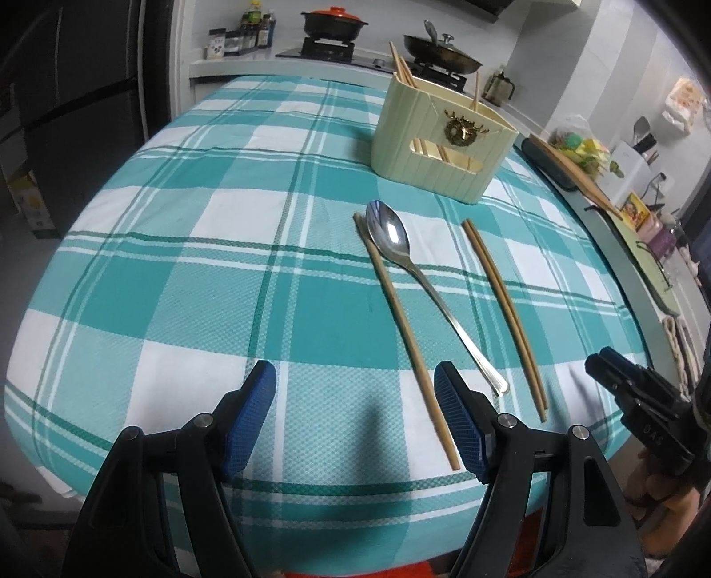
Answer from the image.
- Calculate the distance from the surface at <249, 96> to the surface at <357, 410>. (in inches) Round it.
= 24
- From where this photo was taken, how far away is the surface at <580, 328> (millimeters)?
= 254
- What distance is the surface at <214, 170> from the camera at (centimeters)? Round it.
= 26
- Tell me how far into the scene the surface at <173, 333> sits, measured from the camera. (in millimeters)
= 154
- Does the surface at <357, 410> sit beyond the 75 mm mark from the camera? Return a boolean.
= True
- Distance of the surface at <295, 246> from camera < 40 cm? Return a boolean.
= True
